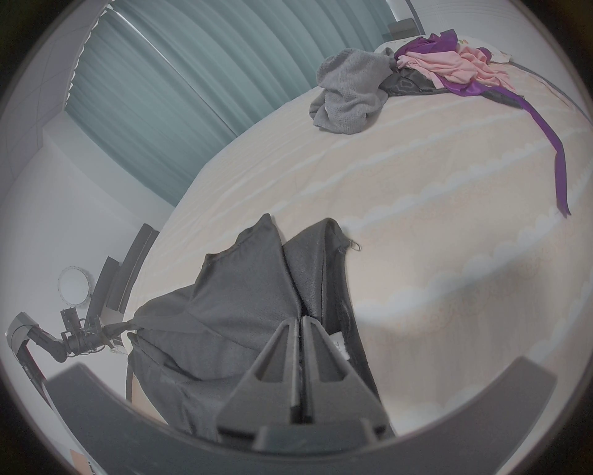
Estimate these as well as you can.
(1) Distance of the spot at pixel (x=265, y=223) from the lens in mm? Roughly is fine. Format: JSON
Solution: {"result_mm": 197}
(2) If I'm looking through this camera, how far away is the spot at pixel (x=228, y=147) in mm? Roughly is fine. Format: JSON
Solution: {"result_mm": 1005}
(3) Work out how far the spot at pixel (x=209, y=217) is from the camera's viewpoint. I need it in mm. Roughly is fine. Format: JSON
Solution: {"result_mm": 364}
